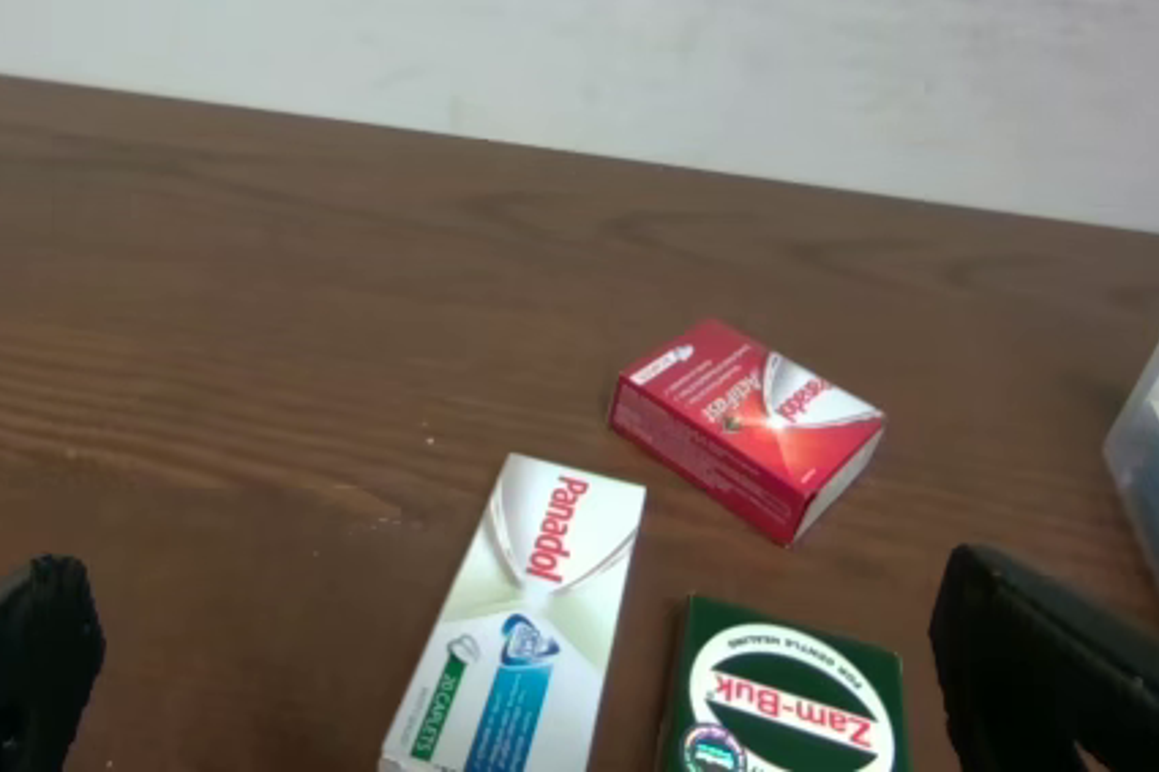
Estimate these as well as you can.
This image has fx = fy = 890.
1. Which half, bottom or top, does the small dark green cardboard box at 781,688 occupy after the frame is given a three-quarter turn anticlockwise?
Bottom
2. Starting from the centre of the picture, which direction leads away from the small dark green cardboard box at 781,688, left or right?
Left
